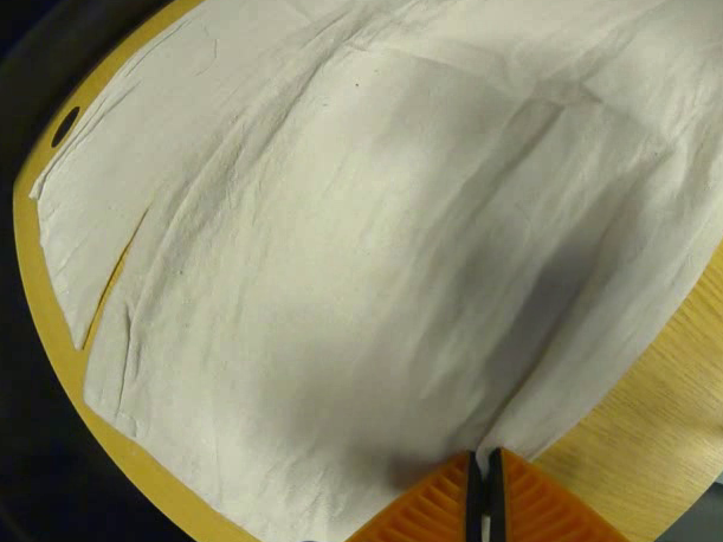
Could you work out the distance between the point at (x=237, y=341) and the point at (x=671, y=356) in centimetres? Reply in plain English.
~18.1 cm
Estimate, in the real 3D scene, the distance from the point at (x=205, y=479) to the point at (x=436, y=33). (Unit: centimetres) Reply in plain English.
Roughly 28.0 cm.
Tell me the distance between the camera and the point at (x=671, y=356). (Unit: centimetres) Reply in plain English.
The depth is 10.5 cm.
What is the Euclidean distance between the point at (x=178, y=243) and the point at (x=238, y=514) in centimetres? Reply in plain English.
About 16.1 cm, straight-line.
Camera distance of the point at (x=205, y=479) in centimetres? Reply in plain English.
16.8 cm from the camera.
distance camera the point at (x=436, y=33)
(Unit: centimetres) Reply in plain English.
I'd say 14.7 cm.
